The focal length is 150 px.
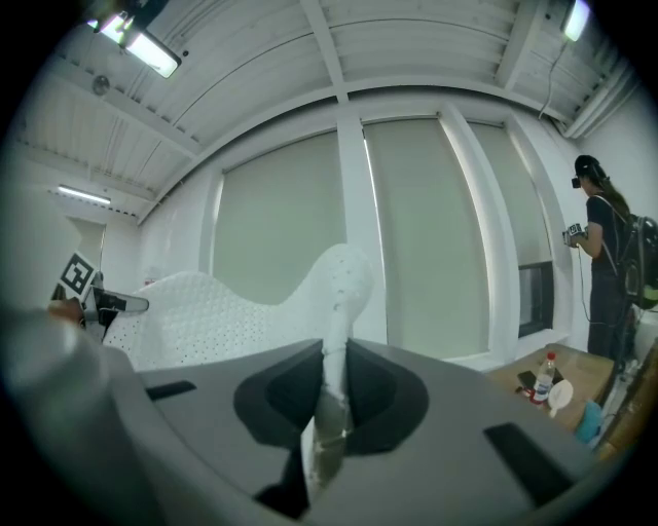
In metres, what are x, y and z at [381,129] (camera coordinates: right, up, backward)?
(0.449, 1.251, -1.167)

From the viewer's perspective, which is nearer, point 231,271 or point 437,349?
point 437,349

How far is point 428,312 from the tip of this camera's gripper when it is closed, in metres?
1.11

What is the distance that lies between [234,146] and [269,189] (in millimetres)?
899

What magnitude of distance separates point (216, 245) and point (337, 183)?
1.52 meters

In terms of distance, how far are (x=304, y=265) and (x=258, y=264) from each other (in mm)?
477

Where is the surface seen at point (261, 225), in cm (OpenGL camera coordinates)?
(-69.2, 35.5, -138.4)

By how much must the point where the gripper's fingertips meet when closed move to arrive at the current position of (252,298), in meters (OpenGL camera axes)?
(-0.746, -0.278, -1.210)

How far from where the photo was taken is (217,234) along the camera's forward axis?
1.57 meters

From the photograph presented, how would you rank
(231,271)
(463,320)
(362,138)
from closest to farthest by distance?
(463,320), (362,138), (231,271)

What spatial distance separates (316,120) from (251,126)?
736 mm

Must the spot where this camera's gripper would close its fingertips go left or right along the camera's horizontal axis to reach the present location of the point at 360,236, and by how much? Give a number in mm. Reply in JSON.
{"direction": "right", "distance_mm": 177}

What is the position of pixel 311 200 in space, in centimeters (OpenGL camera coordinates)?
(-19.8, 52.8, -126.6)

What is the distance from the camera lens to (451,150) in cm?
98.9

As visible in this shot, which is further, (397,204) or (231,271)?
(231,271)

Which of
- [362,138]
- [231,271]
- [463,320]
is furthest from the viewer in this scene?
[231,271]

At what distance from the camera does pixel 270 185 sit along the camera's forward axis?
4.650 feet

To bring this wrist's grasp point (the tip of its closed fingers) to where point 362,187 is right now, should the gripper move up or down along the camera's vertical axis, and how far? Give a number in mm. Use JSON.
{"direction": "up", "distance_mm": 589}

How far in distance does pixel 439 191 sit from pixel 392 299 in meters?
0.90

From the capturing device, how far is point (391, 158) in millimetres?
1124

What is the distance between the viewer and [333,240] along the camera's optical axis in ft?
3.85

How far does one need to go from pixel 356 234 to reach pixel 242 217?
1.25m

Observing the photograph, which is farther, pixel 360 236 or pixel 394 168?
pixel 394 168

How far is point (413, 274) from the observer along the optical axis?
100.8cm

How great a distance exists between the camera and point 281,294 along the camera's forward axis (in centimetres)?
123.9

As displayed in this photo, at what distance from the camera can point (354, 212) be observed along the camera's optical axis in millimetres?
1029

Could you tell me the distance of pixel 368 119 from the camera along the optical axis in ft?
3.83
